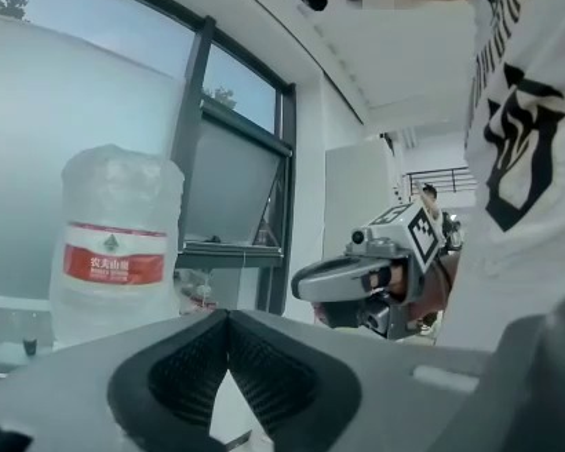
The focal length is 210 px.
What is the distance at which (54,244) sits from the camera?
50.1cm

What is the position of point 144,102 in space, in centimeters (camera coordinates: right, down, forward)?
(-63.6, -60.2, 75.1)

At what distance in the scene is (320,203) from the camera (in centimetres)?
146.7

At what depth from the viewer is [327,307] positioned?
24.4cm

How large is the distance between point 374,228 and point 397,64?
2325mm

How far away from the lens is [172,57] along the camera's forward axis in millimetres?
856

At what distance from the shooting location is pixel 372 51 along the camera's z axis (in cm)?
155.9

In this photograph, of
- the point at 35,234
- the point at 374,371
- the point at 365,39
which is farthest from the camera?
the point at 365,39

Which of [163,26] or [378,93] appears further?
[378,93]

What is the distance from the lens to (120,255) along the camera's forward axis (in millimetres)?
280

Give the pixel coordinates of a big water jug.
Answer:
(116, 247)

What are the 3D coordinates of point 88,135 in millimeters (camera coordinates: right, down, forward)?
(-777, -376, 571)

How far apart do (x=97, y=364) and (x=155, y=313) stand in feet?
1.225

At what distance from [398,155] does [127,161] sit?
8232mm

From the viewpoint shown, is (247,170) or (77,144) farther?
(247,170)

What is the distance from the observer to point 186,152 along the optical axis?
0.894m

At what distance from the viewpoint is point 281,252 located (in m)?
1.537

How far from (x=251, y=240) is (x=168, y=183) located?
1150 millimetres
